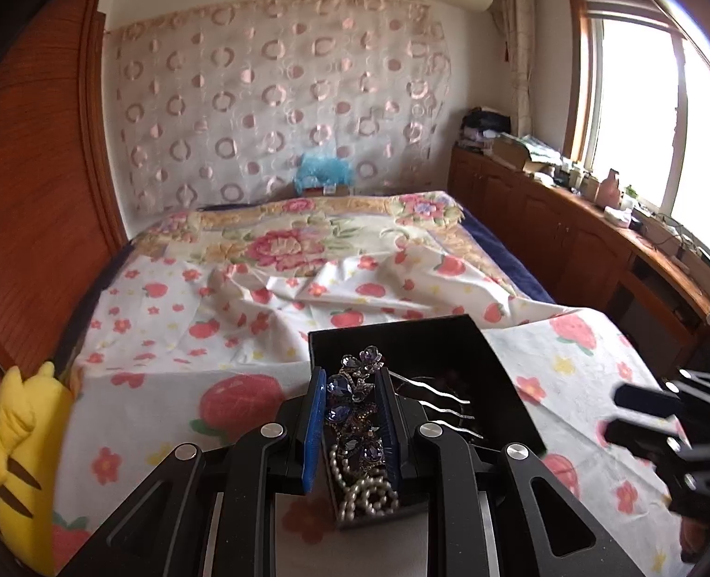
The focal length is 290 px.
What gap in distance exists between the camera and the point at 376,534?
129 mm

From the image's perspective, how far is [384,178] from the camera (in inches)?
76.05

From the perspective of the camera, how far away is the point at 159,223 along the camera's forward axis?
1.024 m

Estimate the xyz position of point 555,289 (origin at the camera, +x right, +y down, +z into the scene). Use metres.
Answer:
(1.046, -0.011, 1.223)

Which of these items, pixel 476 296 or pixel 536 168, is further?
pixel 536 168

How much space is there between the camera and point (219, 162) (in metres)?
1.589

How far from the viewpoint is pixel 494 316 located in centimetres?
58.3

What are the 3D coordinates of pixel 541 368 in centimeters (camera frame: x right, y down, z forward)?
(19.0, 7.9, 23.8)

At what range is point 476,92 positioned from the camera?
1.644 metres

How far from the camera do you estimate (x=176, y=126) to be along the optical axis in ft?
4.422

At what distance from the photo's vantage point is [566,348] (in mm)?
259

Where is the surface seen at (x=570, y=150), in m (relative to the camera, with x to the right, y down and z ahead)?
(1.367, -0.898, 1.271)

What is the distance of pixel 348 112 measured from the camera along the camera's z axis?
64.36 inches

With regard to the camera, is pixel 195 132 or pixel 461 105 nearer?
pixel 195 132

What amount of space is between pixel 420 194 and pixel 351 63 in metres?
1.044

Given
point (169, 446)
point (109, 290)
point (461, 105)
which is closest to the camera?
point (169, 446)

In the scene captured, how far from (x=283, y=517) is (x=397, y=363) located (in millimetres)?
144

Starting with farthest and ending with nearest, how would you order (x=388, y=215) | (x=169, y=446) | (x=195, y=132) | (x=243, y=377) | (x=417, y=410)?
(x=195, y=132) > (x=388, y=215) > (x=243, y=377) > (x=169, y=446) > (x=417, y=410)

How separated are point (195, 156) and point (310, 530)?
1.994m

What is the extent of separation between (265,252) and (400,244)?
1.532 ft

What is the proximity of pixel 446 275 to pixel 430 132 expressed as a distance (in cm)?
156.7

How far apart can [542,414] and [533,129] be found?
6.931 ft

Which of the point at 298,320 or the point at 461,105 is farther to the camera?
the point at 461,105
